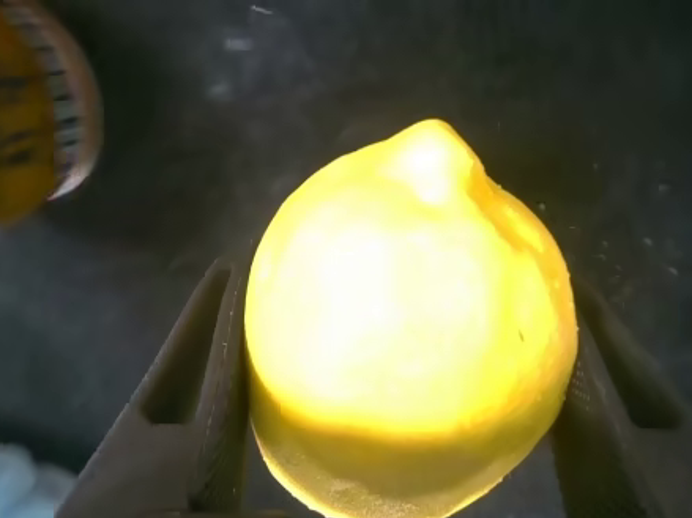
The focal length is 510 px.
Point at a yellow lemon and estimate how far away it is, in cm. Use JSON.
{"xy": [410, 323], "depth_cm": 8.3}
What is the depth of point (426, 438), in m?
0.085
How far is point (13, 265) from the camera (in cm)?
17.5
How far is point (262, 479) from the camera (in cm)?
21.5
